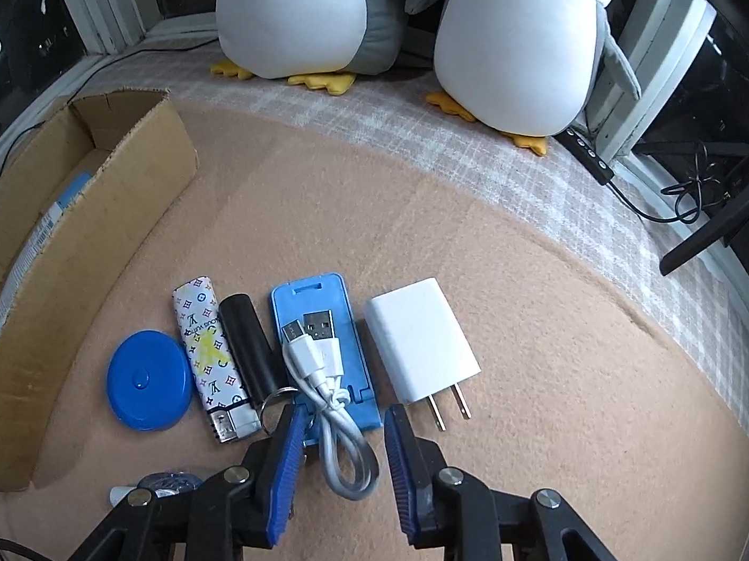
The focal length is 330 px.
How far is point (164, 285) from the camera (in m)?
0.164
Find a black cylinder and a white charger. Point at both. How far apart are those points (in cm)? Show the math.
Black cylinder: pixel (249, 346), depth ~ 14.0 cm
White charger: pixel (421, 346), depth ~ 13.1 cm
Difference in the image plane ~ 7.3 cm
Depth difference = 14.0 - 13.1 = 0.9 cm
Total distance = sqrt(difference in the image plane**2 + depth difference**2) = sqrt(7.3**2 + 0.9**2) = 7.4 cm
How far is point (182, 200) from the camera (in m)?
0.182
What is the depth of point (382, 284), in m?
0.163
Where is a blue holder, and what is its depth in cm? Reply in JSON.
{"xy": [354, 356], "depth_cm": 14.7}
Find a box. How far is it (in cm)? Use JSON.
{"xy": [77, 238], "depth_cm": 11.5}
